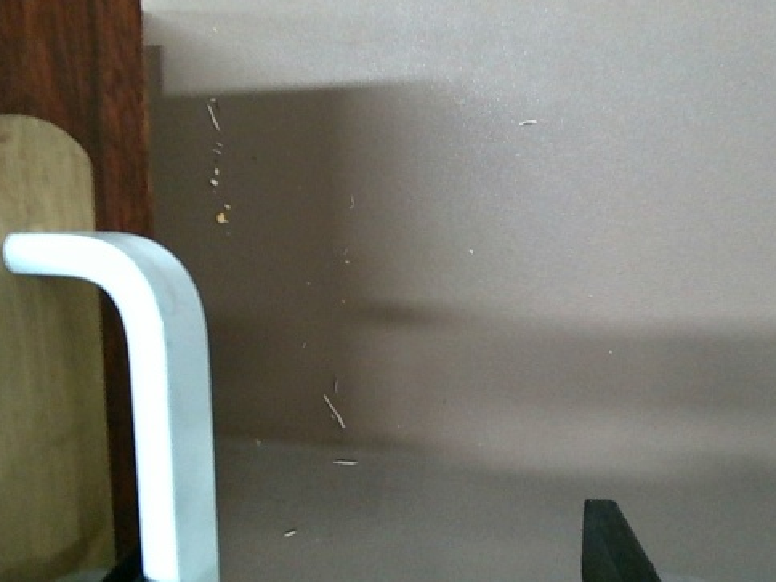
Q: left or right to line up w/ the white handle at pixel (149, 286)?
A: left
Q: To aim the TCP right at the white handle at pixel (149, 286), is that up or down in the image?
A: up
